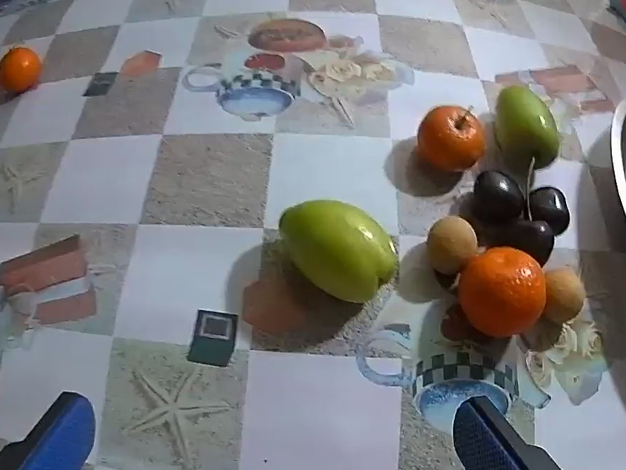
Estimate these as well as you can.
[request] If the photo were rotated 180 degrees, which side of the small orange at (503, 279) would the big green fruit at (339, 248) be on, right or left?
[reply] right
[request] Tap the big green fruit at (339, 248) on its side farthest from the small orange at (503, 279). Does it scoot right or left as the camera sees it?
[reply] right
